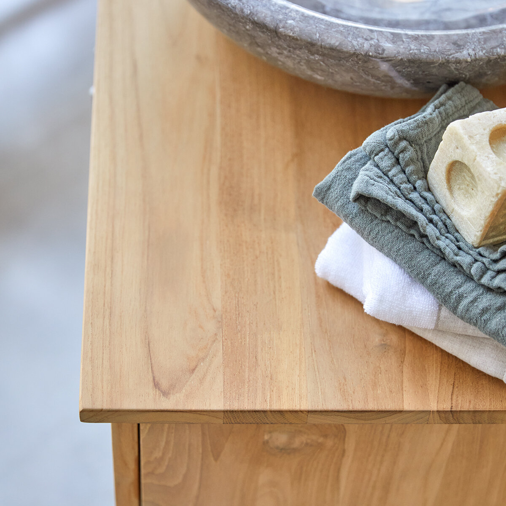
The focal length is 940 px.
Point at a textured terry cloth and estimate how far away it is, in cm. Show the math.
Location: (383, 285)
Edge pixels: (325, 247), (489, 338)
Size in the image = sqrt((489 - 325)**2 + (338 - 247)**2) = 188 px
Actual size ~ 16.0 cm
Distance from the camera = focal length * actual size / size in the image = 940 * 16.0 / 188 = 80.0 cm
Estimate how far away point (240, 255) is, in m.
0.880
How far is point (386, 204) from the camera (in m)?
0.792
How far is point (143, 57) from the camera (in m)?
1.015
